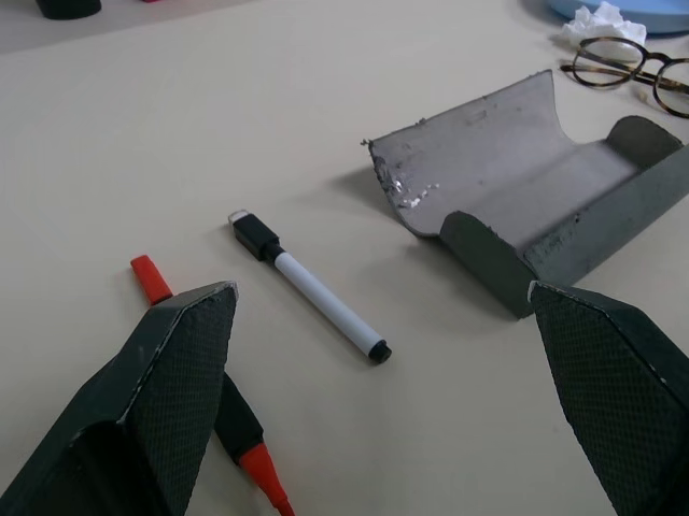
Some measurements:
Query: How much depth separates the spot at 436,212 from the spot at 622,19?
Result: 158 mm
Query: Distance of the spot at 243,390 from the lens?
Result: 165 mm
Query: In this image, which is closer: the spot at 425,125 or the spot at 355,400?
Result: the spot at 355,400
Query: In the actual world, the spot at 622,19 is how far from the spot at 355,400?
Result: 440 mm
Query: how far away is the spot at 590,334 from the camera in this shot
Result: 78 mm
